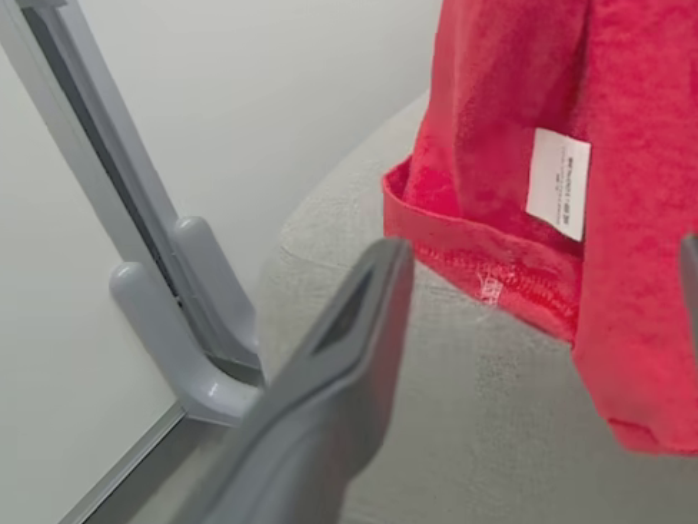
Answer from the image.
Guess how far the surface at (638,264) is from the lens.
16.5 centimetres from the camera.
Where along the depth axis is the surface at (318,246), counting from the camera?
The surface at (318,246) sits about 47.9 centimetres away.
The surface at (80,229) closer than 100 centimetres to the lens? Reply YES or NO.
YES
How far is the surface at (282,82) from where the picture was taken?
I'd estimate 86.6 centimetres.
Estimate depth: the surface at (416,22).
103.9 centimetres or so.
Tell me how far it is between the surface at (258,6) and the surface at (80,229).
They're about 30.4 centimetres apart.
